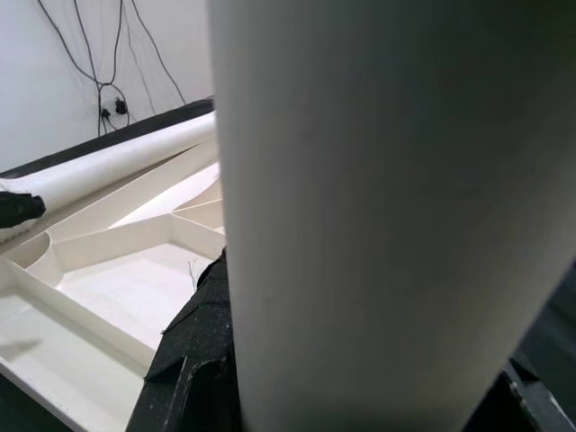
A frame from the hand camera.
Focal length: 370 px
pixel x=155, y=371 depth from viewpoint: 6 cm
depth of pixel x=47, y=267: 31 cm
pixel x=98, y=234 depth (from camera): 34 cm
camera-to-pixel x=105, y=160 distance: 40 cm
